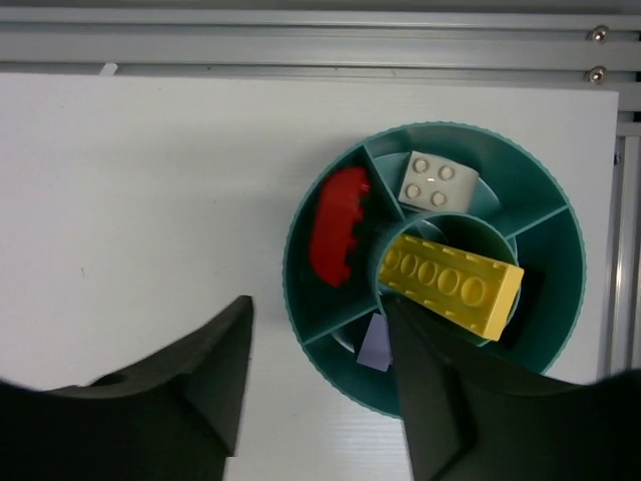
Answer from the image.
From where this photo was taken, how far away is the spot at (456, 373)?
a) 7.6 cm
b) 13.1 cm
a
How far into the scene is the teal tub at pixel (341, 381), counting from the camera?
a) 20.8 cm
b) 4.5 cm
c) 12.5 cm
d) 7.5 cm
a
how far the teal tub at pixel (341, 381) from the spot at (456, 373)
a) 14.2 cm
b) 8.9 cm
a
